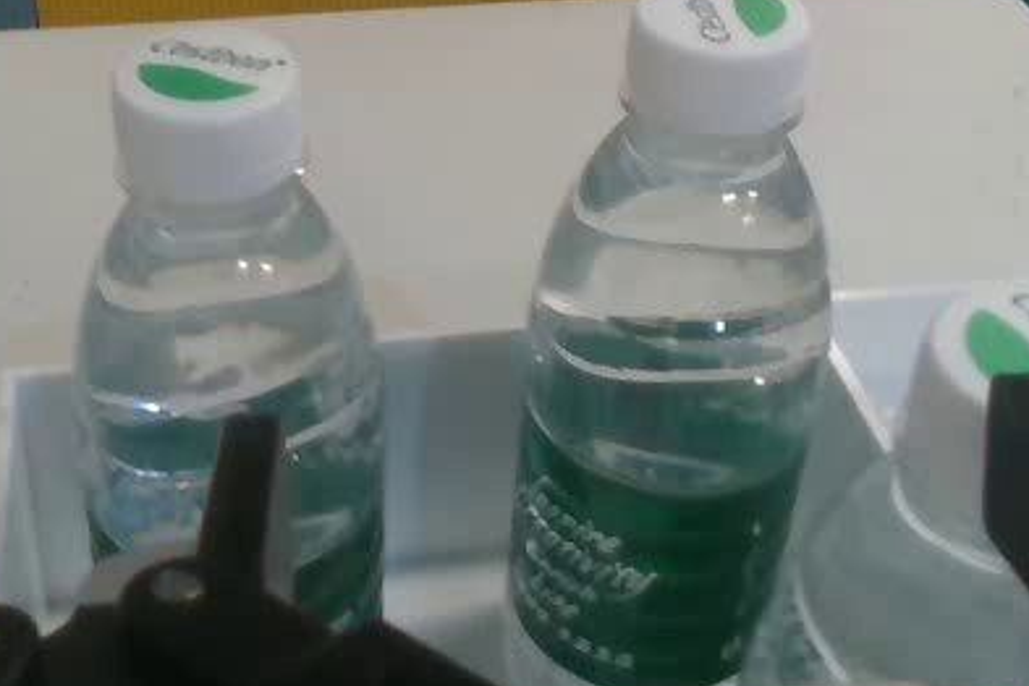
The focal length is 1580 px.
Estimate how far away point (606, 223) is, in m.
0.302
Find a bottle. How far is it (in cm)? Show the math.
Pixel: (684, 299)
Edge pixels: (531, 331), (826, 356)
Apparent size = sqrt((826 - 531)**2 + (356 - 331)**2) = 296 px
Real size ~ 5.7 cm
Depth = focal length * real size / apparent size = 1580 * 5.7 / 296 = 30.4 cm
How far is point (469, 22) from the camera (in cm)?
66.1
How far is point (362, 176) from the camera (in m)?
0.570
